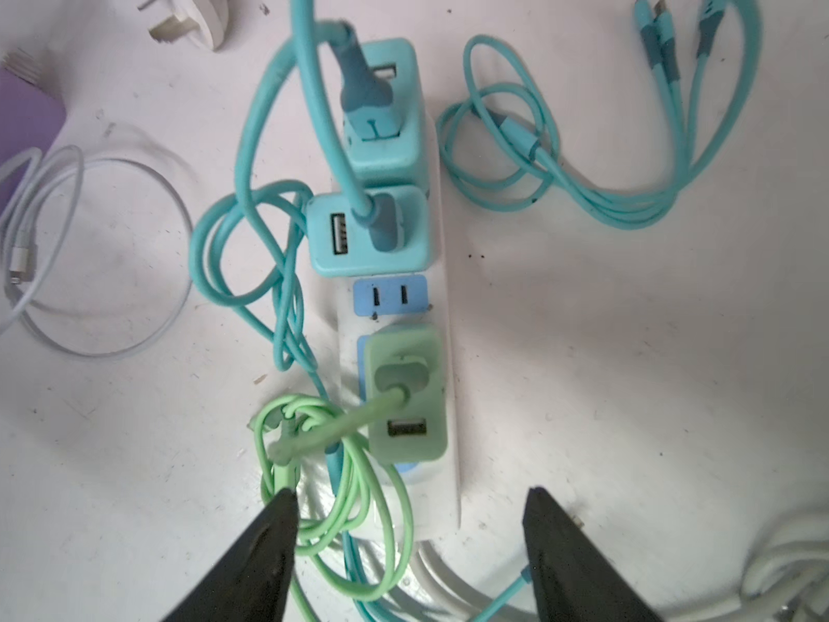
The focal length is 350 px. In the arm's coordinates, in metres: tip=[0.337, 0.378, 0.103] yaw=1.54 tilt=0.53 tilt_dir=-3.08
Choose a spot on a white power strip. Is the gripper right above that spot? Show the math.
White power strip: at (430, 478)
Where the gripper would land: (419, 418)
Offset right in the picture: about 0.006 m
Offset up in the picture: about -0.017 m
Picture right, in the arm's axes = (cos(yaw), sin(yaw)) = (cos(1.54), sin(1.54)) = (0.031, 1.000)
Picture up, in the arm's axes = (-sin(yaw), cos(yaw)) = (-1.000, 0.031)
Move = offset right * picture right + offset up * picture up = 0.006 * (0.031, 1.000) + (-0.017) * (-1.000, 0.031) = (0.017, 0.005) m
Target = tip + move = (0.337, 0.378) + (0.017, 0.005) = (0.354, 0.383) m
Distance to move = sqrt(0.017^2 + 0.005^2) = 0.018 m
Lined up (within 0.02 m)? 0.018 < 0.02, so yes
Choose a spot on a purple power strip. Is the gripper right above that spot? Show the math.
Purple power strip: at (19, 117)
Where the gripper would land: (419, 418)
Offset right in the picture: about -0.206 m
Offset up in the picture: about 0.148 m
Picture right, in the arm's axes = (cos(yaw), sin(yaw)) = (cos(1.54), sin(1.54)) = (0.031, 1.000)
Picture up, in the arm's axes = (-sin(yaw), cos(yaw)) = (-1.000, 0.031)
Move = offset right * picture right + offset up * picture up = -0.206 * (0.031, 1.000) + 0.148 * (-1.000, 0.031) = (-0.154, -0.201) m
Target = tip + move = (0.337, 0.378) + (-0.154, -0.201) = (0.183, 0.177) m
Distance to move = sqrt((-0.154)^2 + (-0.201)^2) = 0.253 m
Lined up (within 0.02 m)? 0.253 >= 0.02, so no
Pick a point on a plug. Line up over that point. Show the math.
Plug: at (209, 24)
Where the gripper would land: (419, 418)
Offset right in the picture: about -0.105 m
Offset up in the picture: about 0.190 m
Picture right, in the arm's axes = (cos(yaw), sin(yaw)) = (cos(1.54), sin(1.54)) = (0.031, 1.000)
Picture up, in the arm's axes = (-sin(yaw), cos(yaw)) = (-1.000, 0.031)
Move = offset right * picture right + offset up * picture up = -0.105 * (0.031, 1.000) + 0.190 * (-1.000, 0.031) = (-0.193, -0.099) m
Target = tip + move = (0.337, 0.378) + (-0.193, -0.099) = (0.144, 0.279) m
Distance to move = sqrt((-0.193)^2 + (-0.099)^2) = 0.217 m
Lined up to begin with (within 0.02 m)? 0.217 >= 0.02, so no
